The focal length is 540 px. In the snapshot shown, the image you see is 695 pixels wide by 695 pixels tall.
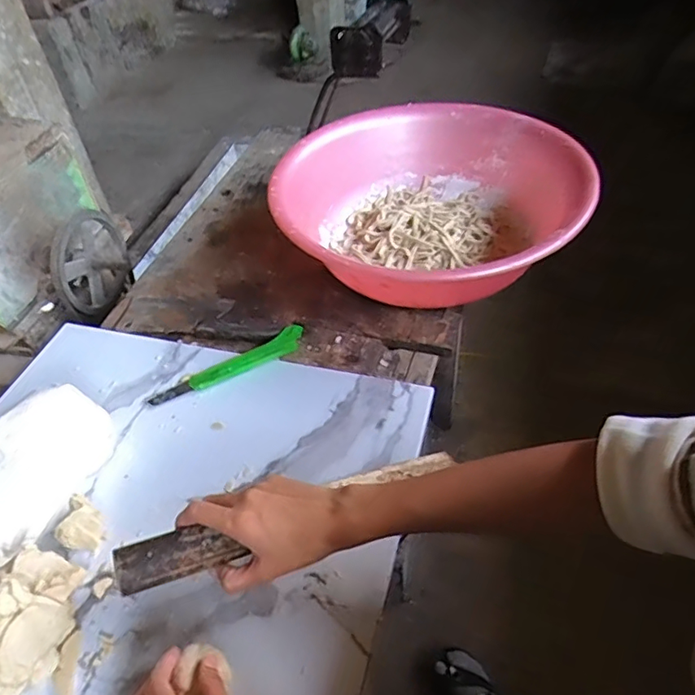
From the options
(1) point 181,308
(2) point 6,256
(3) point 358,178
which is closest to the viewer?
(1) point 181,308

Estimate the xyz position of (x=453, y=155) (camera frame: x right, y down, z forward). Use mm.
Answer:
(168, -303, 855)

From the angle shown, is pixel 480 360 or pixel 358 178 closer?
pixel 358 178

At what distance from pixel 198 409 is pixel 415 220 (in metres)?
0.408

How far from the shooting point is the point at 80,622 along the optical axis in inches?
18.23

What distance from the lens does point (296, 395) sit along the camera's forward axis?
61.1 cm

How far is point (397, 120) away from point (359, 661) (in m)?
0.723

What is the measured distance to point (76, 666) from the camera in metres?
0.439

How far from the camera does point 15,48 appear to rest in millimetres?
1612

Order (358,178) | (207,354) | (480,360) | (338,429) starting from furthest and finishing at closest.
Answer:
(480,360)
(358,178)
(207,354)
(338,429)

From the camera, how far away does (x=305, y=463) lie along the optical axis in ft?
1.786

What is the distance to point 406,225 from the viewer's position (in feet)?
2.534

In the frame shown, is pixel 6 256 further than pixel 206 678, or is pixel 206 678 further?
pixel 6 256

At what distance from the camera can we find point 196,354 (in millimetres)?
665

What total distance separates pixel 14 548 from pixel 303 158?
0.581 meters

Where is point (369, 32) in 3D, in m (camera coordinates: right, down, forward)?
(0.028, -0.404, 0.694)

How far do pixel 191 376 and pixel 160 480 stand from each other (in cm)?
12.8

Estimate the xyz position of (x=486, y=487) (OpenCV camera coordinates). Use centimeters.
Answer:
(10.2, 10.4, 39.9)

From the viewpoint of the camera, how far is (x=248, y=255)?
800 millimetres

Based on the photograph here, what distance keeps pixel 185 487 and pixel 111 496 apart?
7.4 centimetres

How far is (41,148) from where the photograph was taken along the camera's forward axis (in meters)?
1.003

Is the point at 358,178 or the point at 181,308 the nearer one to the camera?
the point at 181,308

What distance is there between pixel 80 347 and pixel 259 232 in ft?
0.999
